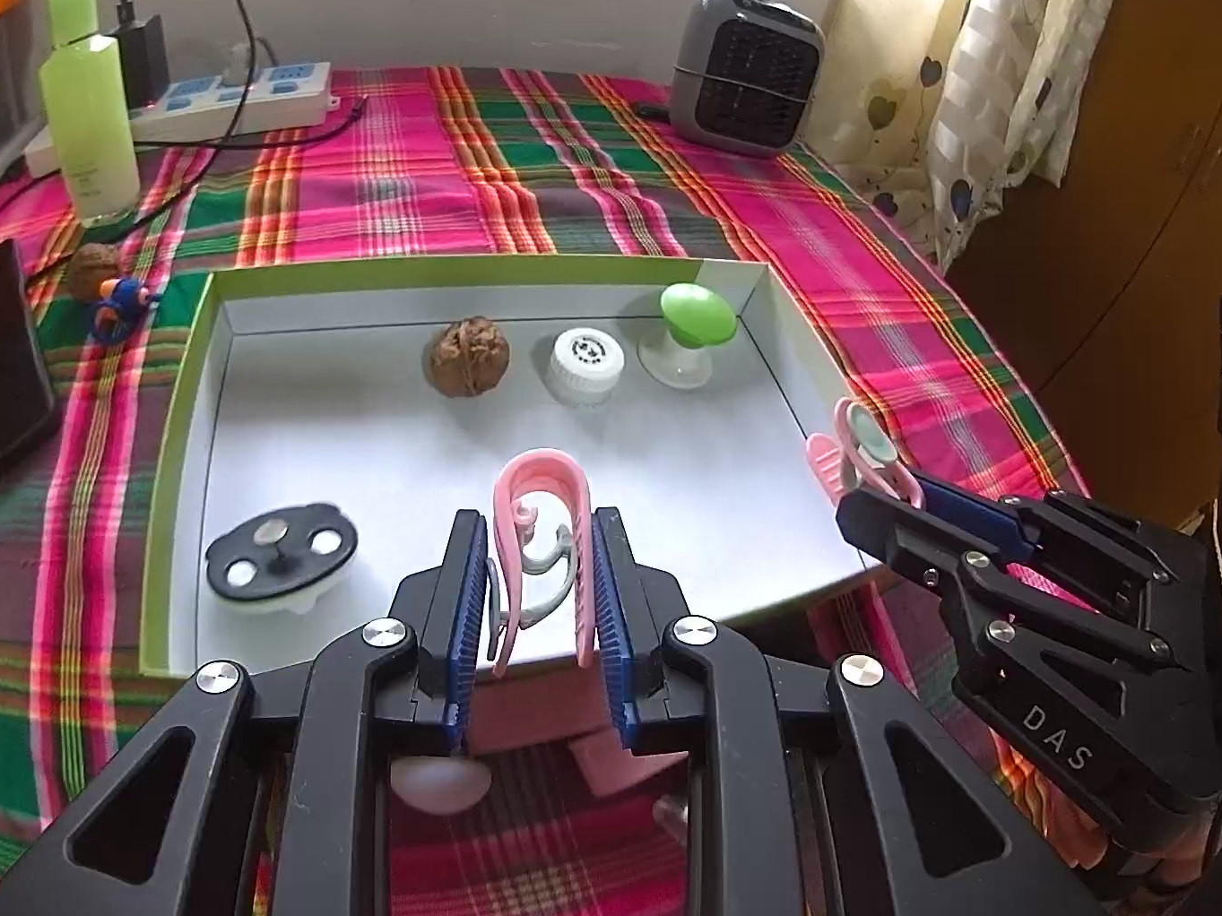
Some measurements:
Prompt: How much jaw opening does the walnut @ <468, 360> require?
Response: The walnut @ <468, 360>: about 3 centimeters.

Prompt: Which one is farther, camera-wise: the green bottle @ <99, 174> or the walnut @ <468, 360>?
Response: The green bottle sits farther back.

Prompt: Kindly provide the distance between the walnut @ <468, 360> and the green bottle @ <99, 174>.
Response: Roughly 25 centimeters in a straight line.

